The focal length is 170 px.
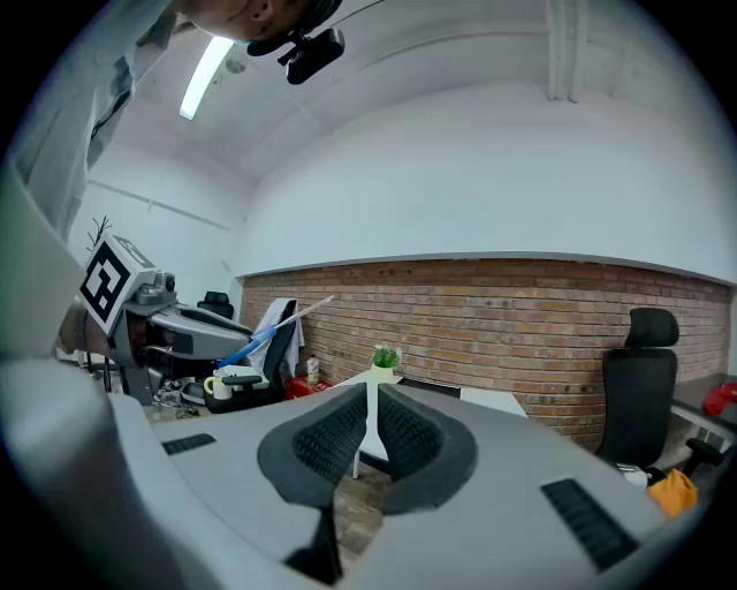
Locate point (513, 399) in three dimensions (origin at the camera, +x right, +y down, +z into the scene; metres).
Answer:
(0.681, 0.499, 0.612)

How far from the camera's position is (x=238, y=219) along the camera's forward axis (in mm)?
2500

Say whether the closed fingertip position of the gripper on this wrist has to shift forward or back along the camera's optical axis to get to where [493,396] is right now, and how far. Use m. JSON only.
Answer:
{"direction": "forward", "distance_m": 0.563}

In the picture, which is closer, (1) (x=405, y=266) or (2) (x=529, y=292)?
(2) (x=529, y=292)

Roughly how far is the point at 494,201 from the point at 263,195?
3075 millimetres

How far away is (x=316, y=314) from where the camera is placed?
57.71 inches

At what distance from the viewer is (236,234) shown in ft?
8.124

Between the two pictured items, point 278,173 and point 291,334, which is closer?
point 291,334

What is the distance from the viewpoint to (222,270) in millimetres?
2295

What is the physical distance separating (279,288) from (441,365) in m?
1.780

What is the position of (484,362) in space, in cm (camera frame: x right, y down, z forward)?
(60.6, 36.1, 78.9)

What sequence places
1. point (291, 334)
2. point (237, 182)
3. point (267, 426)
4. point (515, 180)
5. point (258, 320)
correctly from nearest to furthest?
1. point (267, 426)
2. point (515, 180)
3. point (291, 334)
4. point (258, 320)
5. point (237, 182)

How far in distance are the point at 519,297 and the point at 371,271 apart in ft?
3.084

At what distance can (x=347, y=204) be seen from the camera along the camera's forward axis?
4.132ft

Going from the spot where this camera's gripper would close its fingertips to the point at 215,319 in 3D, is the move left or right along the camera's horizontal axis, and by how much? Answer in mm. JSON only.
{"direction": "left", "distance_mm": 179}

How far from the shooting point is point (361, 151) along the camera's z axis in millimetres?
1306

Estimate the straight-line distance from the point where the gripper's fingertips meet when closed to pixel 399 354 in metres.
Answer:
0.827

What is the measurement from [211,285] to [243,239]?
35.13 inches

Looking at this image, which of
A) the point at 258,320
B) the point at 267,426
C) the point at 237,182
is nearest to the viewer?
the point at 267,426

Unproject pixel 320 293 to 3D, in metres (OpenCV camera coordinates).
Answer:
(-0.423, -0.008, 1.483)

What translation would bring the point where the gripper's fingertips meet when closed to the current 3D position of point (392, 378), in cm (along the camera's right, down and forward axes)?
(13.1, 40.8, 78.7)

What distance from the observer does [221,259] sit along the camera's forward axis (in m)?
2.287

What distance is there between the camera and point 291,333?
4.026ft

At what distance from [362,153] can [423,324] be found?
1.493 m

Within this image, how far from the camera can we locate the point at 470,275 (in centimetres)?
90.3

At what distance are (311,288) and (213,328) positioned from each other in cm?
147.3
